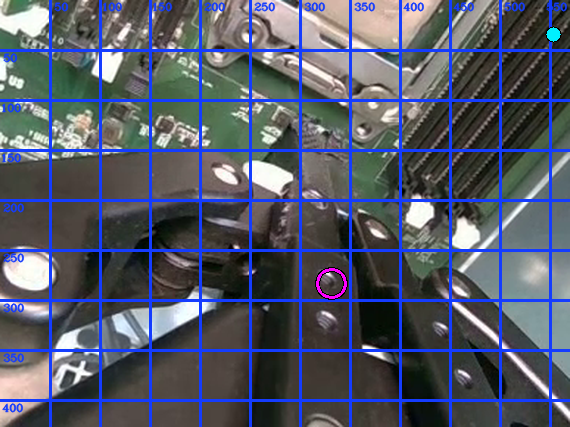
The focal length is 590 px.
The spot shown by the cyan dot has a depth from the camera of 18.6 cm.
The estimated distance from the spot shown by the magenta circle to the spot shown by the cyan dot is 13.8 cm.
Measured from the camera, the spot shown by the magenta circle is 9.5 cm away.
